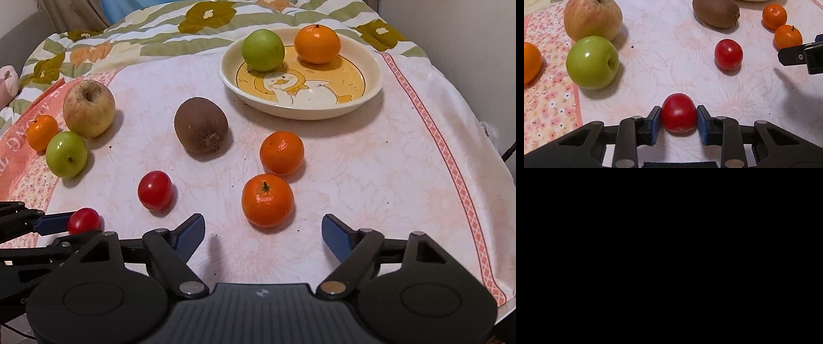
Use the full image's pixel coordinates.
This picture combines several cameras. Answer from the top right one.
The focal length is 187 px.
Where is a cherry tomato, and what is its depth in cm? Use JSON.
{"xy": [678, 116], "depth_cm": 13.8}
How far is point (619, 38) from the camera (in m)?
0.230
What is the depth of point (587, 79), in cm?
15.5
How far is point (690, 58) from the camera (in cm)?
20.8
